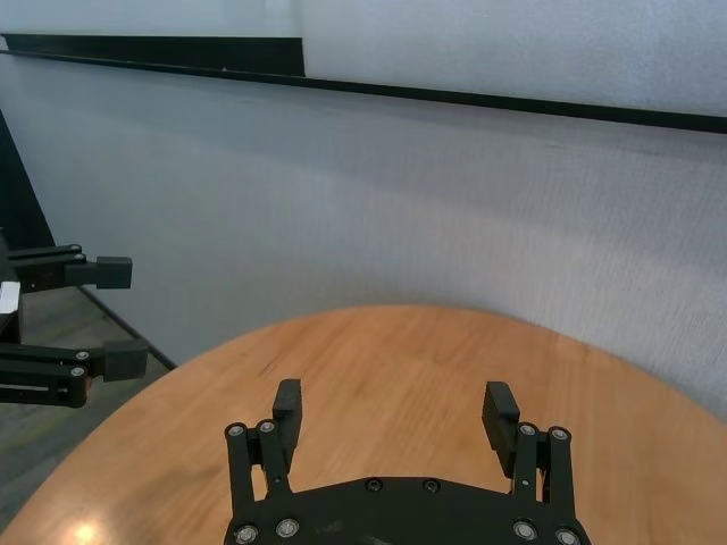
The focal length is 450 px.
How far does the point at (250, 179) lie from the point of view of this shot? Reply in plain English.

Somewhere near 31.2 inches.

Which of the point at (27, 476) and the point at (134, 386) is at the front, depth-wise? Reply in plain English.

The point at (27, 476) sits closer.

Can you tell how far the point at (469, 173) is from the camera? Reply in plain English.

About 19.7 inches.

I want to know how far the point at (399, 500) is from the camera. Reply in plain English.

4.0 inches, roughly.

Quick one: the point at (289, 202) nearer the lens than the point at (27, 184)?

Yes

Give an estimate of the distance between the point at (289, 202) and the point at (469, 173). Reply in plain English.

About 13.5 inches apart.

